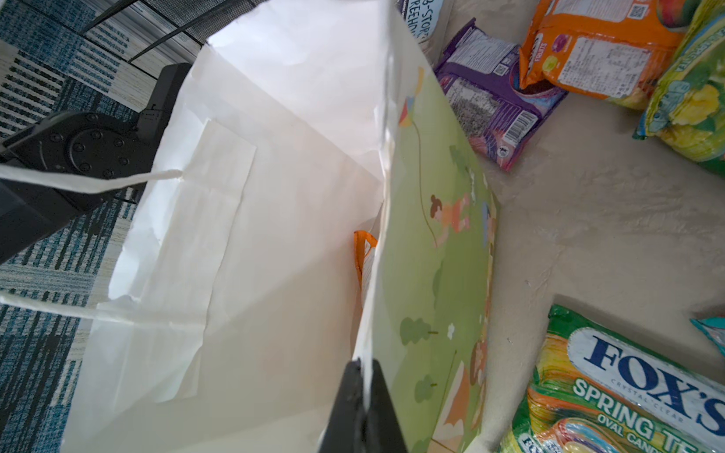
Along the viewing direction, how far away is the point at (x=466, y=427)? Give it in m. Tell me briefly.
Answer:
Seen from the camera, the point at (x=466, y=427) lies at a depth of 0.225 m.
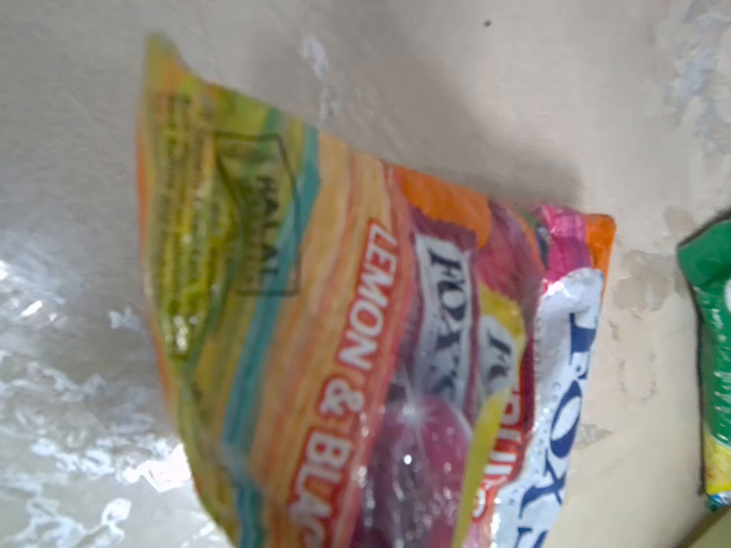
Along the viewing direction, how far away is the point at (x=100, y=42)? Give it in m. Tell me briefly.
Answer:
Seen from the camera, the point at (x=100, y=42) lies at a depth of 0.083 m.
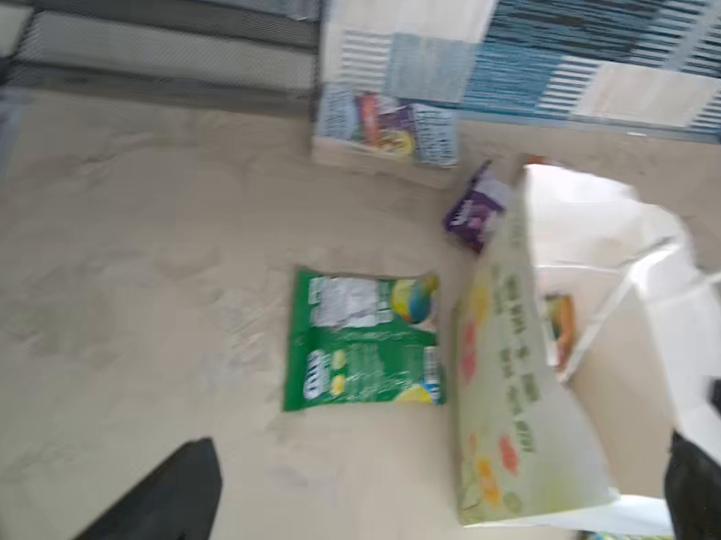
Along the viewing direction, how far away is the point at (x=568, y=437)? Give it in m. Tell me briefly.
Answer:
Seen from the camera, the point at (x=568, y=437) lies at a depth of 0.268 m.
